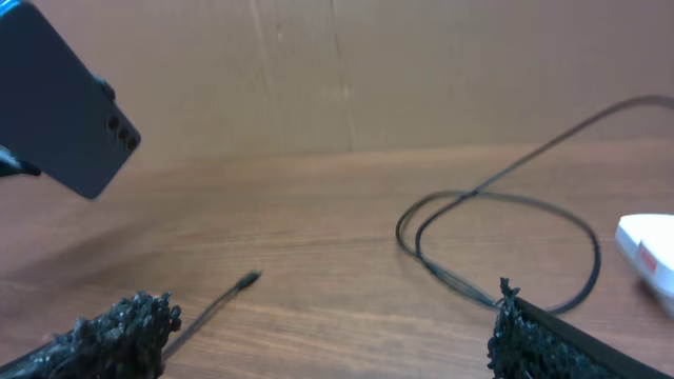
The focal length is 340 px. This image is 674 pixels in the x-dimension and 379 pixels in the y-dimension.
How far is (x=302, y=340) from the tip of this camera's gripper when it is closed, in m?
0.23

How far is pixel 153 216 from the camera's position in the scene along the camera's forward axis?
54.9cm

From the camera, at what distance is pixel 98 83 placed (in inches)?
10.42

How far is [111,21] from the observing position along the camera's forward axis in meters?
0.65

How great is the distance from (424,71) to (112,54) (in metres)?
0.62

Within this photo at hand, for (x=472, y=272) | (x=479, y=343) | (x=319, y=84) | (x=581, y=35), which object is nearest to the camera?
(x=479, y=343)

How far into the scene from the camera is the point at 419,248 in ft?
1.23

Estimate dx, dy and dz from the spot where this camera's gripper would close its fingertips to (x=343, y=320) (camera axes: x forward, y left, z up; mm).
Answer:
(213, -9, -85)

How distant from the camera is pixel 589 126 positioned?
531 millimetres

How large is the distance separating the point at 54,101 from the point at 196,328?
225 mm

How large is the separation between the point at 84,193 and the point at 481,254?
1.241 feet

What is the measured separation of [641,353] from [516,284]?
91 millimetres

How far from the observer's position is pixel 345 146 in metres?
0.65

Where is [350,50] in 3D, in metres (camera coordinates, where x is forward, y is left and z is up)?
(0.569, -0.027, 0.230)

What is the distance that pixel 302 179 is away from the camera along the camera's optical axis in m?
0.58

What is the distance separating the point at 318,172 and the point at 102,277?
342mm

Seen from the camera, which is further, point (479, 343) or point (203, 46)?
point (203, 46)

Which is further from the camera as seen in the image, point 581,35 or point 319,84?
point 319,84

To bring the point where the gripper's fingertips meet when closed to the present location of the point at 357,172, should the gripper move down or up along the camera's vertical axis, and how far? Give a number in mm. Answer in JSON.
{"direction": "up", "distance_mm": 61}

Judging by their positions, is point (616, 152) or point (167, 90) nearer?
point (616, 152)

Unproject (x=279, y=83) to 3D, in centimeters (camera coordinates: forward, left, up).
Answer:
(62.7, 10.0, 19.1)

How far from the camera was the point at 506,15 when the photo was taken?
490 mm

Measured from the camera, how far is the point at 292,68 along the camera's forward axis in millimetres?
608

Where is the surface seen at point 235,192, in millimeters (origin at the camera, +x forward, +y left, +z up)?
(578, 167, -7)

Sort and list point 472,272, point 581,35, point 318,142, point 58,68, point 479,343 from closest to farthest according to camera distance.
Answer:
point 58,68
point 479,343
point 472,272
point 581,35
point 318,142

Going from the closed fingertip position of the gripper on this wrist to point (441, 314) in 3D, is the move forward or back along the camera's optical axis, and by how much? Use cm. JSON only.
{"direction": "forward", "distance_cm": 20.1}

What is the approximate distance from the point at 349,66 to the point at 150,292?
44.6 cm
